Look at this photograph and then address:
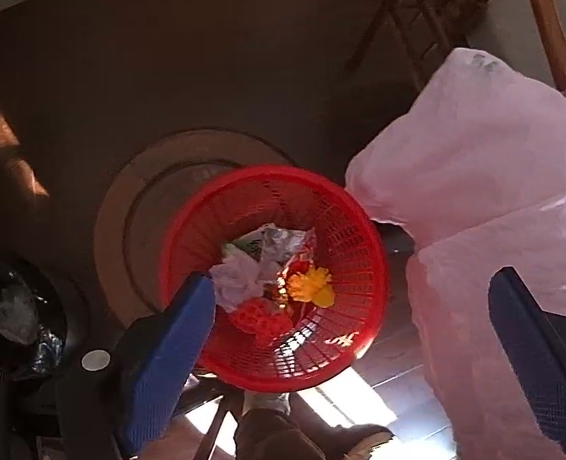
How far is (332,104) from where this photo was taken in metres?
1.03

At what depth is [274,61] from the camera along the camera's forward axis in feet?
3.40

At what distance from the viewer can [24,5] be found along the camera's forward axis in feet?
3.13

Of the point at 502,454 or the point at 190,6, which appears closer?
the point at 502,454

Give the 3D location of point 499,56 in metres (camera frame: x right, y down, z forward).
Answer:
(0.325, -0.258, 0.526)

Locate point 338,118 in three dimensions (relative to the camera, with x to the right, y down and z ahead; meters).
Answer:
(0.140, -0.284, 1.025)

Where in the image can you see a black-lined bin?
(5, 314)

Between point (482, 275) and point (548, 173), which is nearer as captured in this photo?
point (548, 173)

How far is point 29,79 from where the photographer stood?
93.6cm

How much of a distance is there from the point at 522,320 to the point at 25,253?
3.473 ft

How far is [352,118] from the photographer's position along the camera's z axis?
3.367 feet

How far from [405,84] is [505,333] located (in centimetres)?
108.2

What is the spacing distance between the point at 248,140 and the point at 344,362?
1.101 feet

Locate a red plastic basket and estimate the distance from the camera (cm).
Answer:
(344, 234), 42.5 cm

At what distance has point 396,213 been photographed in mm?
407

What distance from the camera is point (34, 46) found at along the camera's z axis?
947 millimetres

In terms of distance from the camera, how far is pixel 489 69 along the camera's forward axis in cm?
24.7

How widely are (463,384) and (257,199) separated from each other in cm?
28.7

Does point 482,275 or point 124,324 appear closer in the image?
point 482,275
